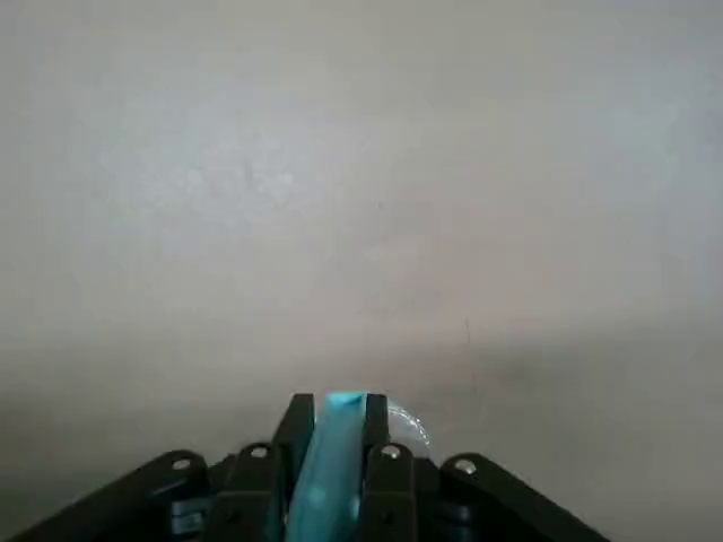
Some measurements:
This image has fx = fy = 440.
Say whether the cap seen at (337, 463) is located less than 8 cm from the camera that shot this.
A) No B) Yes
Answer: A) No
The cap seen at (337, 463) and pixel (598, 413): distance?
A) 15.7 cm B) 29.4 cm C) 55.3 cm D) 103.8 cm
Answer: B) 29.4 cm
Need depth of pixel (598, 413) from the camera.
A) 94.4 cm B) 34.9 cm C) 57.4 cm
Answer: B) 34.9 cm
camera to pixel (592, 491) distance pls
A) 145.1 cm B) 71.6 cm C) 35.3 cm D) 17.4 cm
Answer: C) 35.3 cm
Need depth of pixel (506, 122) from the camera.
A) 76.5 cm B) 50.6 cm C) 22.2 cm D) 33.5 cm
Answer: D) 33.5 cm
